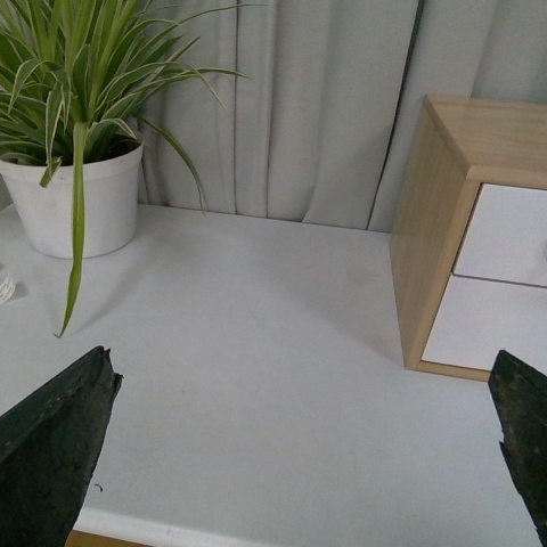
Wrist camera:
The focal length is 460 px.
Aligning the TCP with the plant requires a shift to the left.
The forward distance from the fingertips along the gripper's pointing direction to the plant is 34.9 cm.
The drawer at [514, 225] lies roughly 31.7 cm from the fingertips.
In gripper coordinates, the vertical delta from the gripper's pointing axis to the plant is 2.6 cm up.
